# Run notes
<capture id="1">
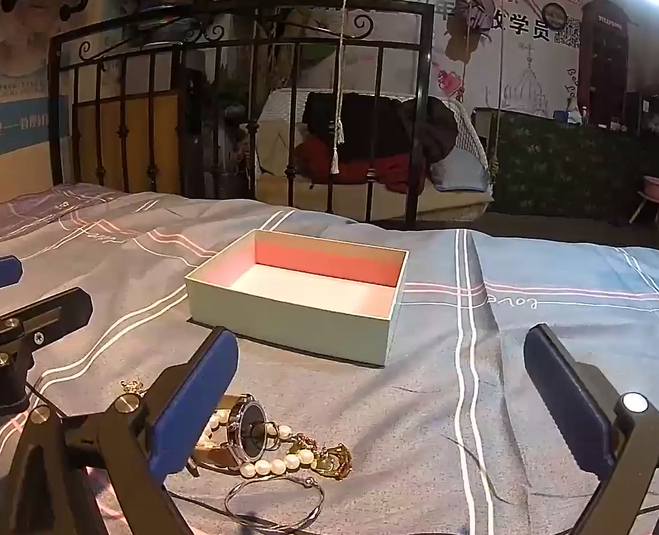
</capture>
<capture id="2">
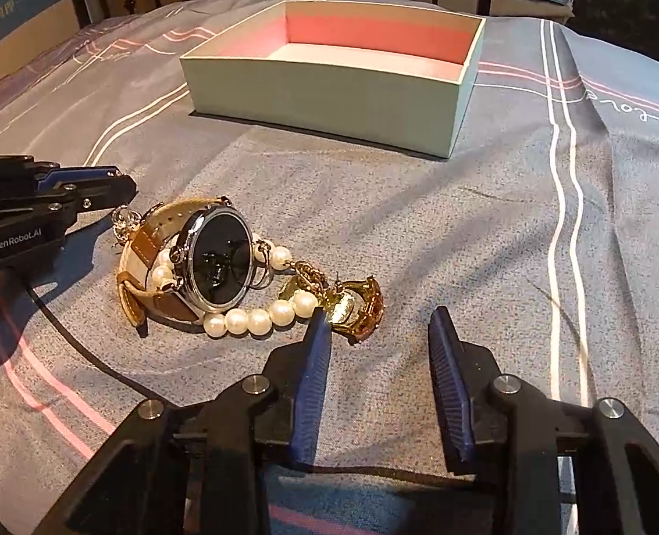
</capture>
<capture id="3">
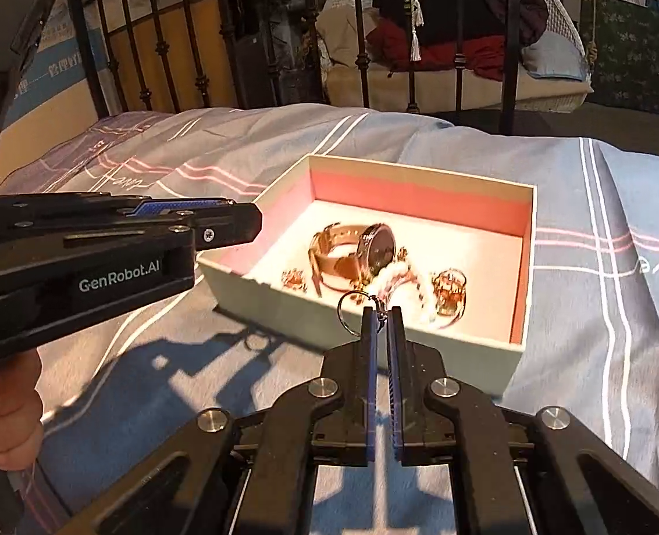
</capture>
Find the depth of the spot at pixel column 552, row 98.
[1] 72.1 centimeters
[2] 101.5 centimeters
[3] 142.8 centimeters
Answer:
[2]
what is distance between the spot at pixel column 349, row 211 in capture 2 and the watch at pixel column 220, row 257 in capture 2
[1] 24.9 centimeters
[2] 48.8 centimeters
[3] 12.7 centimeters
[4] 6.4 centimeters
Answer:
[4]
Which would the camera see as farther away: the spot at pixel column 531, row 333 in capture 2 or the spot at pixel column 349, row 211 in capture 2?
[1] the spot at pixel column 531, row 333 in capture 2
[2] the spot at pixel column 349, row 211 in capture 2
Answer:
[2]
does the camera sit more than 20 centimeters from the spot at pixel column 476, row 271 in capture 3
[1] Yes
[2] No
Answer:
[1]
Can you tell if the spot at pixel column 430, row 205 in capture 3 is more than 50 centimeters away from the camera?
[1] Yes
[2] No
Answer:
[2]
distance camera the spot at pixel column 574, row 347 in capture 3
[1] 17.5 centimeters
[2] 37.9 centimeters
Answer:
[1]
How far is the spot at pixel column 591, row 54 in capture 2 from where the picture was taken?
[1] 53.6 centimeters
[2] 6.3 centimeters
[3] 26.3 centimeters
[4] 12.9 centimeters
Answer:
[3]
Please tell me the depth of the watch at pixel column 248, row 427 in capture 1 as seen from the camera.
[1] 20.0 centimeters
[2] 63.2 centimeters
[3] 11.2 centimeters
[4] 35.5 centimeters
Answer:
[1]
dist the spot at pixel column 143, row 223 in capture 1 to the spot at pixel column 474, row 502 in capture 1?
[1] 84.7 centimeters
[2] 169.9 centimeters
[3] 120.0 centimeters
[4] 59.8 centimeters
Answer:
[4]
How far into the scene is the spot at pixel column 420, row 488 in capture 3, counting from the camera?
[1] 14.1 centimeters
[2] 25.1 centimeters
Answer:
[1]
